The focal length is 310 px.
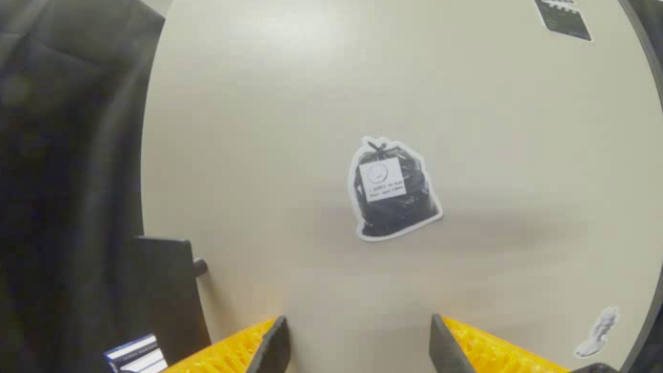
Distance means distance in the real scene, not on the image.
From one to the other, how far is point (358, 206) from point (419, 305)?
0.208 ft

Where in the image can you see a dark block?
(169, 299)

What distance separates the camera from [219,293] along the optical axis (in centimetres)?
14.6

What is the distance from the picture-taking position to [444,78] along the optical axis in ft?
0.452

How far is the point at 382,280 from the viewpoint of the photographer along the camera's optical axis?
13.9cm

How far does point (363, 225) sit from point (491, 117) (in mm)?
87

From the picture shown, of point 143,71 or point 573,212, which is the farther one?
point 143,71

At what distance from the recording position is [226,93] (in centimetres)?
14.8

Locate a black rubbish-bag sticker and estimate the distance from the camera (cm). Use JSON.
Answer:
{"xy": [393, 188], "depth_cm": 14.0}

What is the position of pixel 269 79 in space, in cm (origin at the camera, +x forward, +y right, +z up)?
(14.7, -3.2, 6.1)

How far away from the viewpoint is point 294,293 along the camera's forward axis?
14.3 centimetres

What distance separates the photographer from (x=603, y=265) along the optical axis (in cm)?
12.4

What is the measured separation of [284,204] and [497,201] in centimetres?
10.2

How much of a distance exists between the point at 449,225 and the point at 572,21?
0.571 ft

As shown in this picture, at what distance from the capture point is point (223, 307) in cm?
14.5

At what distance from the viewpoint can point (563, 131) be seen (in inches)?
5.10

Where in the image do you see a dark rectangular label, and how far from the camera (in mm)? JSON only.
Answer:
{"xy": [563, 17], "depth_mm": 127}

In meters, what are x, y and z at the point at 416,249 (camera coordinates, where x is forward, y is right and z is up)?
(0.138, 0.039, -0.034)

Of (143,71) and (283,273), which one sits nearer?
(283,273)
